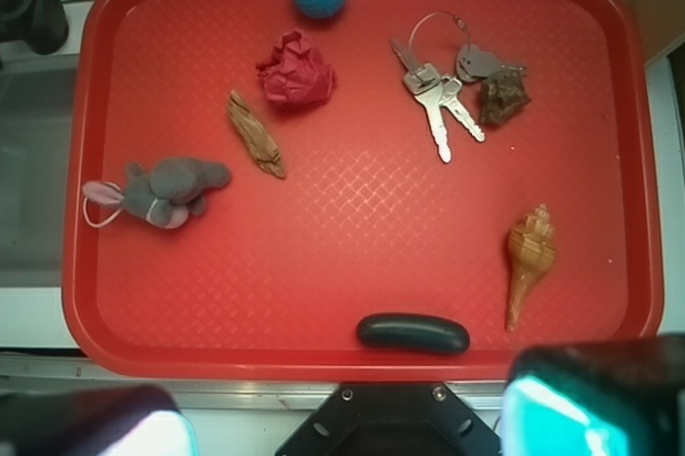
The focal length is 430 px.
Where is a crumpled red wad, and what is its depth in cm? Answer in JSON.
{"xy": [294, 74], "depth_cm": 26.1}
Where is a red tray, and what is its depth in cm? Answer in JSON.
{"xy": [348, 332], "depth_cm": 28.8}
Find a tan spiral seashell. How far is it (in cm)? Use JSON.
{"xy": [529, 262], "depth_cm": 27.7}
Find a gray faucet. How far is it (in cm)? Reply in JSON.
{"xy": [13, 9], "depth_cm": 26.9}
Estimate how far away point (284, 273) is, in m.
0.290
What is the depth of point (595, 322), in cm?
28.8
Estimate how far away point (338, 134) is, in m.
0.298
